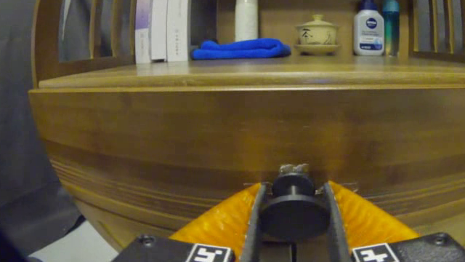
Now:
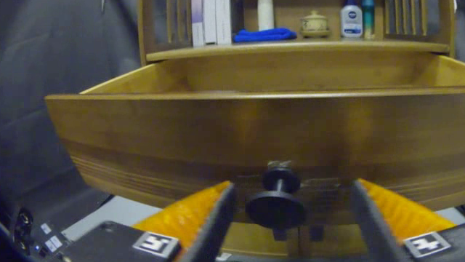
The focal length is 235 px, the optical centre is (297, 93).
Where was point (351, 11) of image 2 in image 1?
[369, 18]
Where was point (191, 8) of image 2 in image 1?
[136, 7]
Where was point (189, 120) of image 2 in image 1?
moved
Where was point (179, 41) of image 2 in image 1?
[113, 57]
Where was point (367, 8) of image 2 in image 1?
[389, 15]
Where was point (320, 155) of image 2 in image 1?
moved
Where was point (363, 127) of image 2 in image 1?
moved
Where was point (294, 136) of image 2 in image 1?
moved
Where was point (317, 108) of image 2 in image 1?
moved
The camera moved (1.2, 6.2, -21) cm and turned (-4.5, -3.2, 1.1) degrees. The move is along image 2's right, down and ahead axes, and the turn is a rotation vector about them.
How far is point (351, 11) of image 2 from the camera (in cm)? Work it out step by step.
In image 1: (369, 18)
Lens distortion: too large to triangulate
Depth ≈ 60.9 cm
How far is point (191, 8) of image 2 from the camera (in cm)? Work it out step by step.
In image 1: (136, 7)
Lens distortion: too large to triangulate
Depth ≈ 50.7 cm
